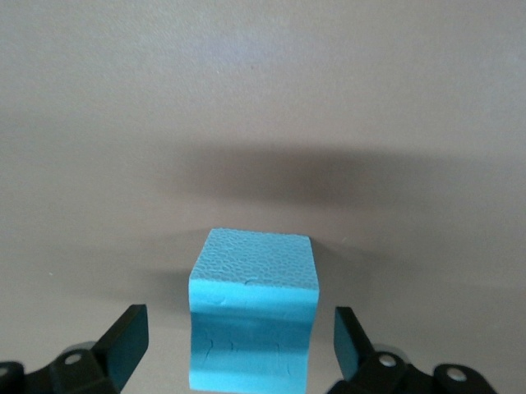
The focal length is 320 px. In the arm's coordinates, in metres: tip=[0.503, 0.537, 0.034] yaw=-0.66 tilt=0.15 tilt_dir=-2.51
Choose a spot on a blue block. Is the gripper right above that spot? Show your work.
Blue block: pixel (254, 321)
Where the gripper would land: (244, 313)
Gap right in the picture: about 0.007 m
Gap up in the picture: about 0.008 m (as if seen from straight overhead; perspective puts the point's pixel below the landing spot)
Picture right, in the arm's axes = (cos(yaw), sin(yaw)) = (cos(-0.66), sin(-0.66)) = (0.790, -0.613)
Picture up, in the arm's axes = (-sin(yaw), cos(yaw)) = (0.613, 0.790)
Move = gap right * picture right + gap up * picture up = 0.007 * (0.790, -0.613) + 0.008 * (0.613, 0.790) = (0.010, 0.002) m
Goal = tip + move = (0.503, 0.537) + (0.010, 0.002) = (0.513, 0.539) m
Distance to move = sqrt(0.010^2 + 0.002^2) = 0.010 m
Lined up (within 0.02 m)? 0.010 < 0.02, so yes
